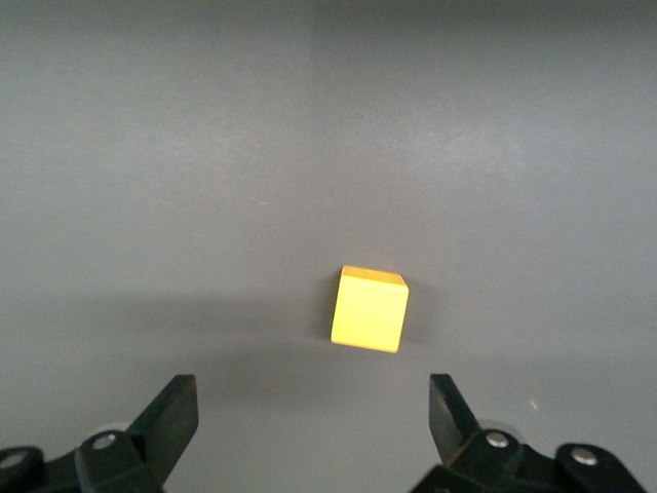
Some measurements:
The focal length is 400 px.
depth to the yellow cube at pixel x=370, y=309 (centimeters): 27.6
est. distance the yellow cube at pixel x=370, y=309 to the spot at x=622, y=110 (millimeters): 260
